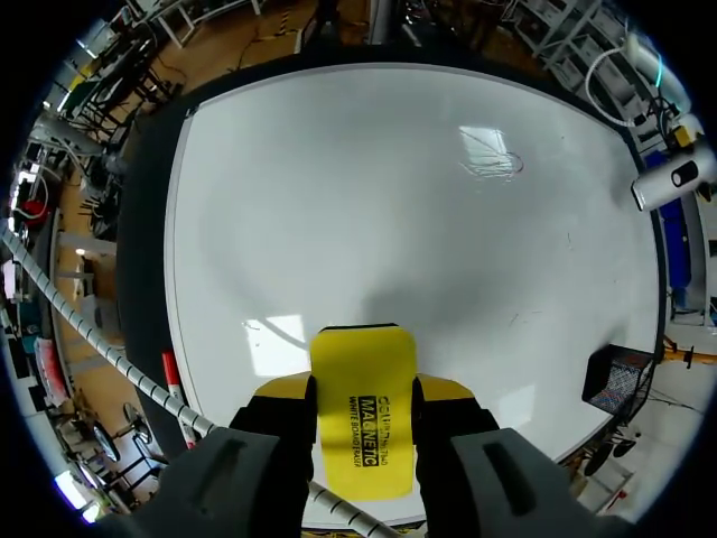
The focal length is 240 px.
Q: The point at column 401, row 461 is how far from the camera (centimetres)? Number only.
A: 8.6
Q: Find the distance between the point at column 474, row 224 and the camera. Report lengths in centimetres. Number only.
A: 19.4
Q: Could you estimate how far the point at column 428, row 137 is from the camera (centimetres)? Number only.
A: 19.8
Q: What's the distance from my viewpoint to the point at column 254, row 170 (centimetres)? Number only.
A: 19.3
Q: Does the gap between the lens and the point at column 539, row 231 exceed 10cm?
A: yes
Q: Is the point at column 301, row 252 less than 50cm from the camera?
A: yes
